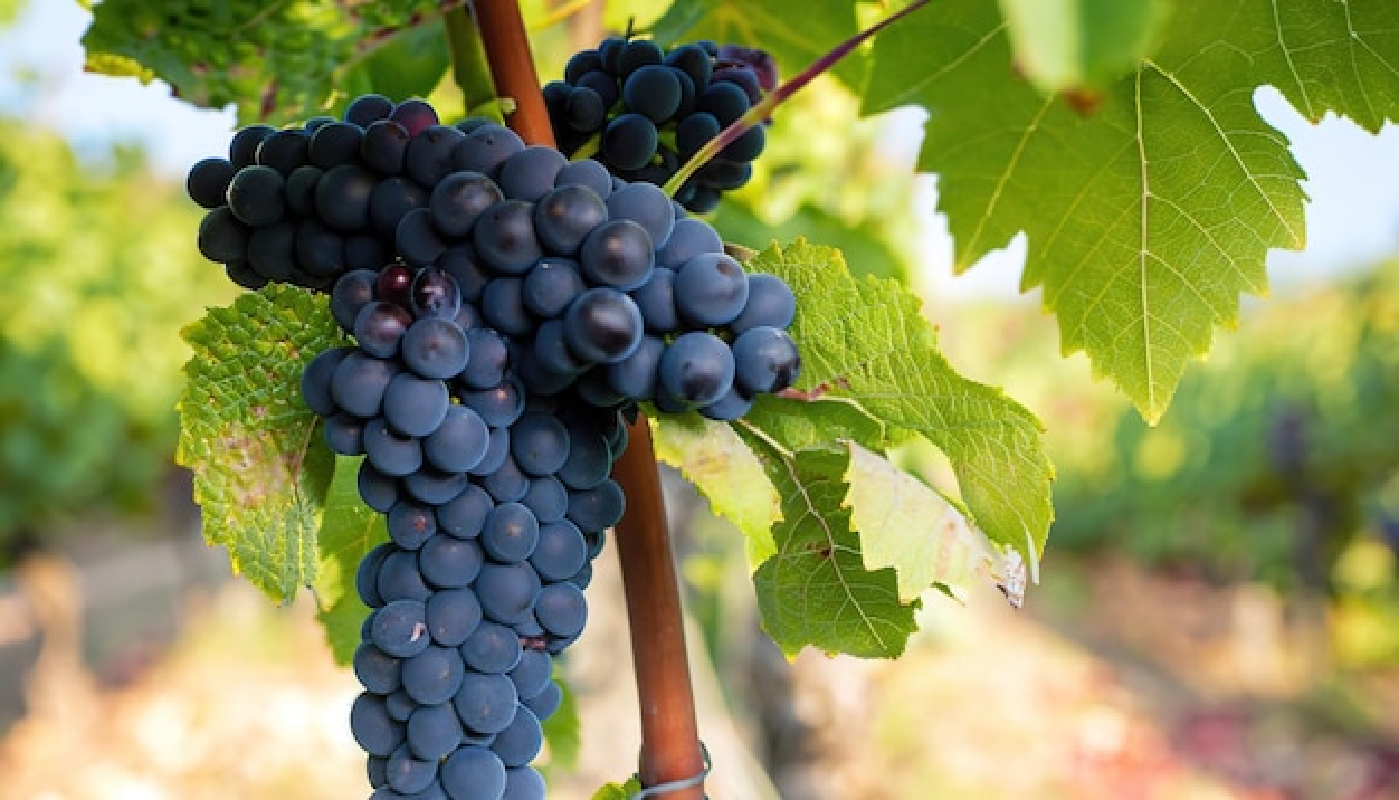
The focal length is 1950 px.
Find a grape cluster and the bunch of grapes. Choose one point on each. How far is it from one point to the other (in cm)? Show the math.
Grape cluster: pixel (325, 191), depth ≈ 43.2 cm
Bunch of grapes: pixel (662, 110), depth ≈ 48.1 cm
Offset in the image plane ≈ 7.8 cm
Depth offset = 48.1 - 43.2 = 4.9 cm
Distance = √(offset in the image plane² + depth offset²) = √(7.8² + 4.9²) = 9.2 cm
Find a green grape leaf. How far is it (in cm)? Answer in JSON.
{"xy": [906, 394], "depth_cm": 44.6}
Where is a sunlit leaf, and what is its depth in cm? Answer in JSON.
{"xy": [258, 434], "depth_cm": 44.0}
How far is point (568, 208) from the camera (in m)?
0.410
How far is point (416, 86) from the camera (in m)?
0.597
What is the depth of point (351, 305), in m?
0.422
